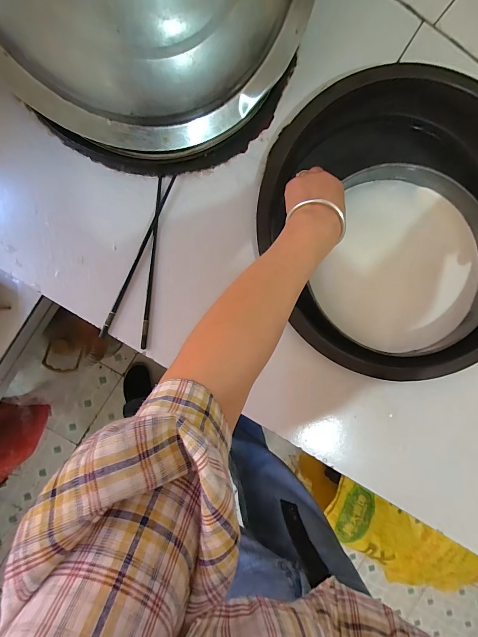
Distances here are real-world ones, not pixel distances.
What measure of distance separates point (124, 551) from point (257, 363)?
0.147 m

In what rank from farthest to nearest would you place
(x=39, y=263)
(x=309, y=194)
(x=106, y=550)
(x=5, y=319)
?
(x=5, y=319) > (x=39, y=263) > (x=309, y=194) > (x=106, y=550)

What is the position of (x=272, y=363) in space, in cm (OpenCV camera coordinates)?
(4.7, 6.4, 45.0)

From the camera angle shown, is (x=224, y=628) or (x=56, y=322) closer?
(x=224, y=628)

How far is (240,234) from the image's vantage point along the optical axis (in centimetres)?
44.2

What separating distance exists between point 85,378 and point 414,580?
1264mm

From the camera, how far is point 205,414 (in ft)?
0.682

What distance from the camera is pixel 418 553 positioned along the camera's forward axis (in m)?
1.016

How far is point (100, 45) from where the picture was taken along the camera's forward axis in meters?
0.333

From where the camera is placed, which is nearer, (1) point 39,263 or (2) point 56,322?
(1) point 39,263

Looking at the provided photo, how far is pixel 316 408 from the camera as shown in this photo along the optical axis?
0.455 metres

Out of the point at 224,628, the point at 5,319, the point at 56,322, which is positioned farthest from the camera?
the point at 56,322

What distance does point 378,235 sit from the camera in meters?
0.523

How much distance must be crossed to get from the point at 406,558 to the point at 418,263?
39.54 inches

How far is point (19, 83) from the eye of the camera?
1.182 ft

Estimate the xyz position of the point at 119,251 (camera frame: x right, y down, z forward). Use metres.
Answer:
(-0.159, -0.090, 0.426)

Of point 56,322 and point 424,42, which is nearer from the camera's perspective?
point 424,42

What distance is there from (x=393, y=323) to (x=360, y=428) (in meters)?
0.174

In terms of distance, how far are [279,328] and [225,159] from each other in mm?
278

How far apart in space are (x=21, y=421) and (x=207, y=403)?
3.386ft

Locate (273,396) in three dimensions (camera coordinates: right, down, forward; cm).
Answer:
(4.9, 11.1, 45.3)

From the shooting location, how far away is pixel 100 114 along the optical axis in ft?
1.258

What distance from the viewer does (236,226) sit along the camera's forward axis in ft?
1.446
